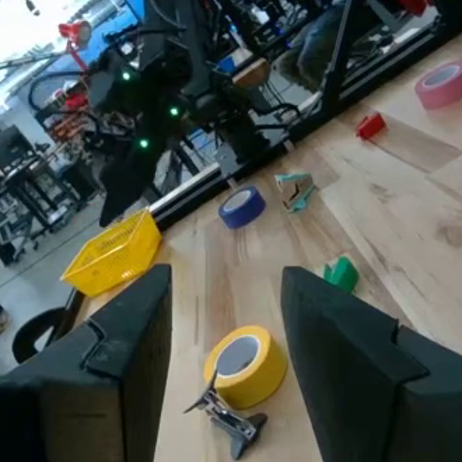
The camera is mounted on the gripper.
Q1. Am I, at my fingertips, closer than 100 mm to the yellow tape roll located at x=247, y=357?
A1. No

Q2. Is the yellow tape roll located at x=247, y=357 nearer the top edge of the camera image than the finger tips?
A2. No

